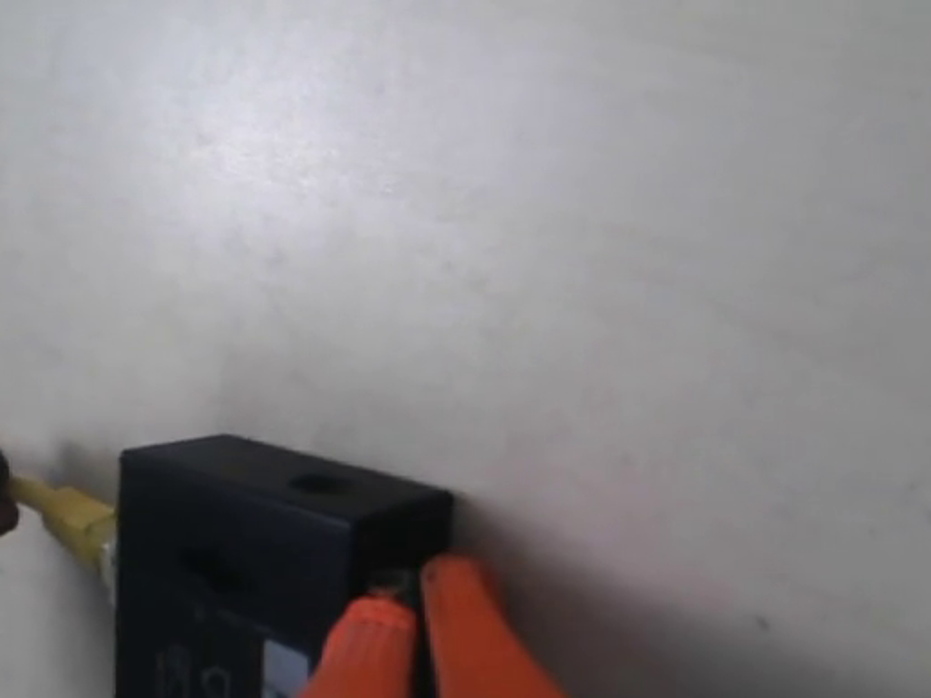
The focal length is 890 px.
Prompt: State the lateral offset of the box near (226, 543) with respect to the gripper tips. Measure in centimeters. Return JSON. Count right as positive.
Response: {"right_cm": -2.7}

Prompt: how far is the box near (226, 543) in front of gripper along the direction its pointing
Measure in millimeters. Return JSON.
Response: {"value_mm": 9}

